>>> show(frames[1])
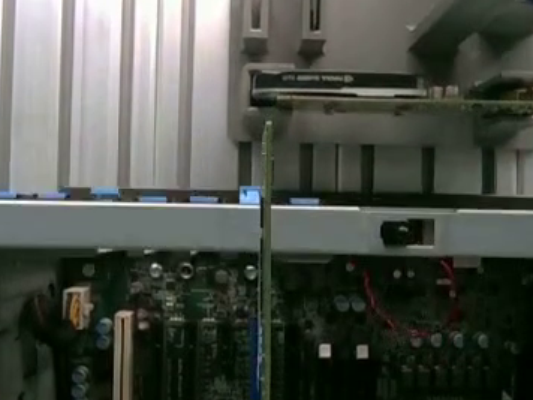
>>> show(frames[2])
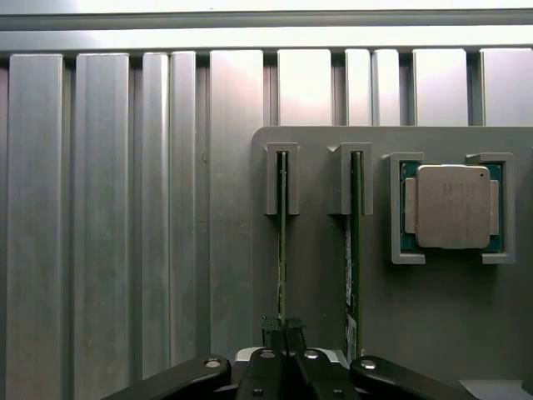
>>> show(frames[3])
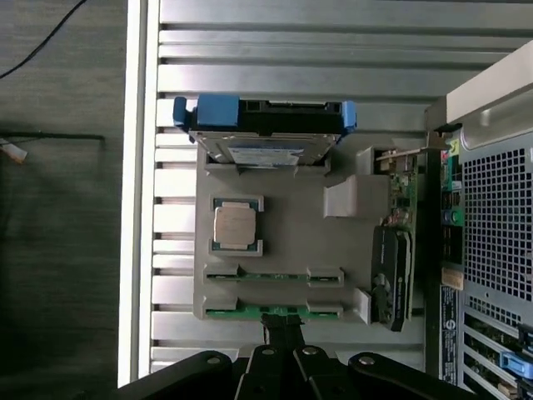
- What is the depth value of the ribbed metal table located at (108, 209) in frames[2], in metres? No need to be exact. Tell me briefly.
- It's 0.19 m away.
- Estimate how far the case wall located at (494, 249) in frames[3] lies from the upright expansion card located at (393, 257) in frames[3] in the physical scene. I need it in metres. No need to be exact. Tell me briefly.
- ~0.08 m
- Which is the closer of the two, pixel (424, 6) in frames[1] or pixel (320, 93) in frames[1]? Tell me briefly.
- Pixel (320, 93) in frames[1] is nearer.
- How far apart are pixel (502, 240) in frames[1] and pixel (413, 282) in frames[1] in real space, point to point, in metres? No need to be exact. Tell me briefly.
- approx 0.15 m
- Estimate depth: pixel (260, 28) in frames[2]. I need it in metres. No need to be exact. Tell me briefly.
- Looks like 0.19 m.
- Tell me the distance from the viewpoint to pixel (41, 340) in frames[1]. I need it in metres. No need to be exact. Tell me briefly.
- Around 0.30 m.
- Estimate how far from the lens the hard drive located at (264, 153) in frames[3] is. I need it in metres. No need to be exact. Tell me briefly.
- Looks like 0.28 m.
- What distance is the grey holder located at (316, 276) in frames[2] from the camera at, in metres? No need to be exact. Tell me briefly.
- The grey holder located at (316, 276) in frames[2] sits about 0.18 m away.
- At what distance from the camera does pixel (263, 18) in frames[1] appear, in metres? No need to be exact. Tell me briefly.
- Depth: 0.36 m.
